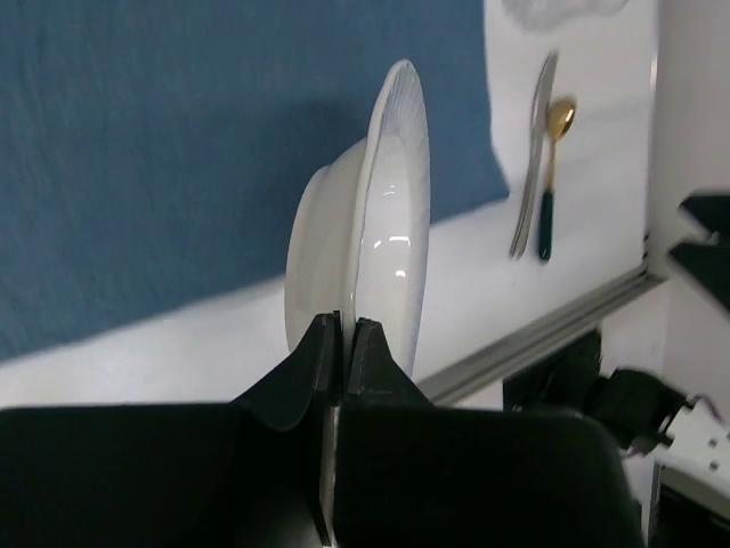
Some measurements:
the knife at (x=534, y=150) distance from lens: 0.493 metres.
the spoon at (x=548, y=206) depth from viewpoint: 0.514 metres.
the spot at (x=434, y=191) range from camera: 0.416 metres.
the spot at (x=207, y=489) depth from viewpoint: 0.038 metres.
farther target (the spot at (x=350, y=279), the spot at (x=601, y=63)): The spot at (x=601, y=63).
